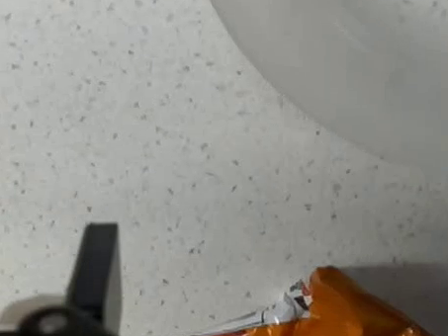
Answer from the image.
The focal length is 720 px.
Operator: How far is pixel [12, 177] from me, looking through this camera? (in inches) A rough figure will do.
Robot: 13 in from the camera.
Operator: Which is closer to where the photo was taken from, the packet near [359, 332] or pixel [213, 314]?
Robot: The packet near [359, 332] is closest.
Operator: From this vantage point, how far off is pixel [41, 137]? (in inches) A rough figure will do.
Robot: Approximately 13 in.
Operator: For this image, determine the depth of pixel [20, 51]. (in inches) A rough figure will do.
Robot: Approximately 12 in.
